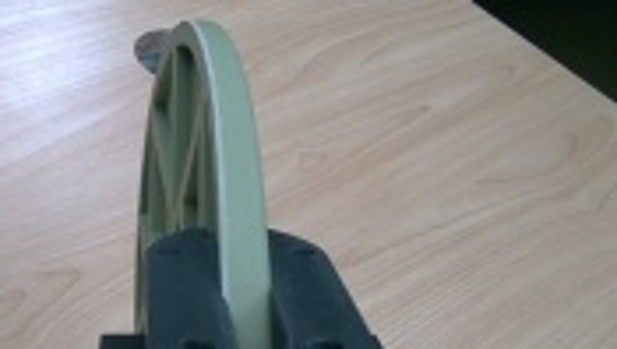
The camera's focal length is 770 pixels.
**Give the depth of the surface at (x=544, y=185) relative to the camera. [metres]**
0.457 m.

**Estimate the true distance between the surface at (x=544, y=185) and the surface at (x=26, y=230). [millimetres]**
286 mm.

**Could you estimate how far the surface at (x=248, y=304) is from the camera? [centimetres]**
9.1 cm.

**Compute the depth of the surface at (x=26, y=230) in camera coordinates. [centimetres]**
30.9 cm.

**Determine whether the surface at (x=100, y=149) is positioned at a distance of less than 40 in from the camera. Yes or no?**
Yes.

